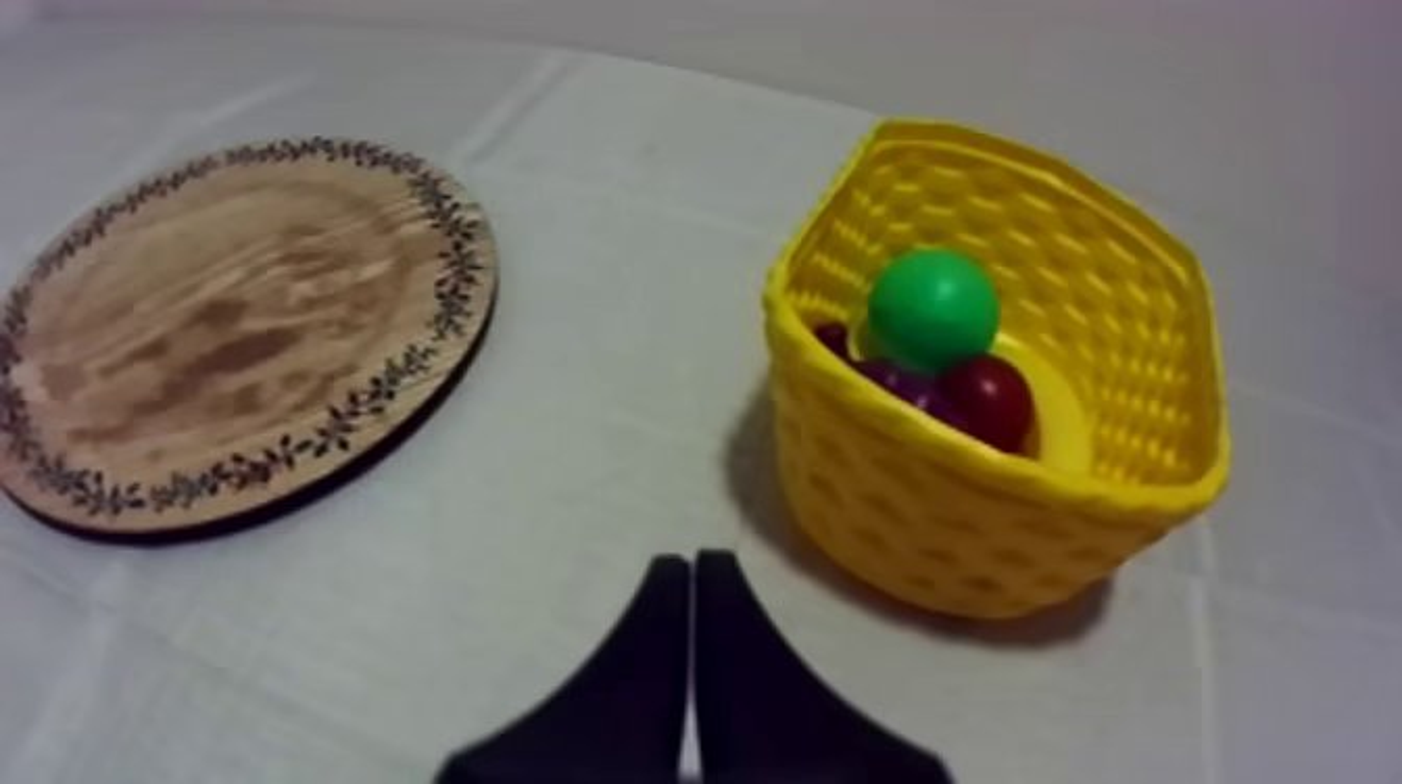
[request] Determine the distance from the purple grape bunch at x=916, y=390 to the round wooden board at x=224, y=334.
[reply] 32.8 centimetres
